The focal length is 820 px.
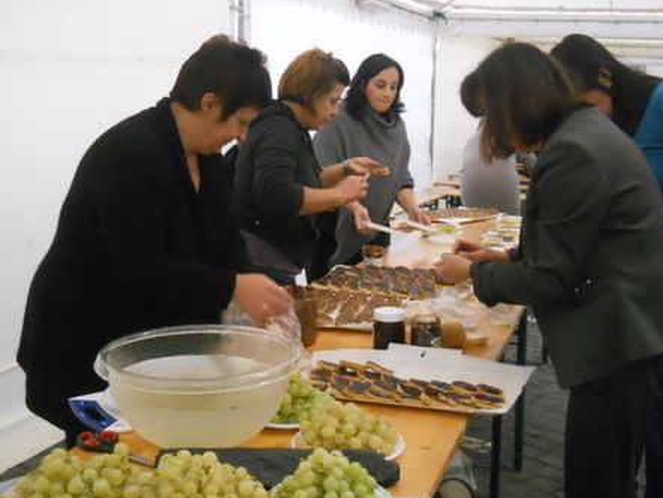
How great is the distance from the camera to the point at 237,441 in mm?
1520

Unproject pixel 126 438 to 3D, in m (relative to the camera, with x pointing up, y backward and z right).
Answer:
(-0.38, -1.66, -0.41)

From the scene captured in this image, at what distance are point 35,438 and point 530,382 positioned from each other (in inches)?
102

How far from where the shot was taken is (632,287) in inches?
70.5

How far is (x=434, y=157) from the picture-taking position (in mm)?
9854

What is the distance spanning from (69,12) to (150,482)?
8.75 feet

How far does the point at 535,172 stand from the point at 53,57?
231 cm

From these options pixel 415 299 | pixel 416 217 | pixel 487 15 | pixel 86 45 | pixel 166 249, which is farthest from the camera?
pixel 487 15

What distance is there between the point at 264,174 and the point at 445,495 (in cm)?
118

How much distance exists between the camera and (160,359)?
63.4 inches

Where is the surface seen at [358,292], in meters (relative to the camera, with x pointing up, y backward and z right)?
(-0.16, -2.93, 0.10)

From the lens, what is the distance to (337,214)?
366 cm

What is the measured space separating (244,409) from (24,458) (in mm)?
2439

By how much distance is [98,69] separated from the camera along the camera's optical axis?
3.64m

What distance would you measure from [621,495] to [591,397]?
0.28 m

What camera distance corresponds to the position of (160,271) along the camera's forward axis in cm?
179

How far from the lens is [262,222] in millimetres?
2935

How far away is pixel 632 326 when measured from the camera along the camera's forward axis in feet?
5.89

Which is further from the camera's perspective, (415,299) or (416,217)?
(416,217)

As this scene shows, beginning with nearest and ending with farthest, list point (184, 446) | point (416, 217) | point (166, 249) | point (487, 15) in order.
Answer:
point (184, 446), point (166, 249), point (416, 217), point (487, 15)

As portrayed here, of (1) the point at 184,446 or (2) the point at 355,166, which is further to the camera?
(2) the point at 355,166

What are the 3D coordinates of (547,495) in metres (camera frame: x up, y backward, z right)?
(-1.00, -3.28, 0.87)

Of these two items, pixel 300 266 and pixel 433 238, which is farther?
pixel 433 238
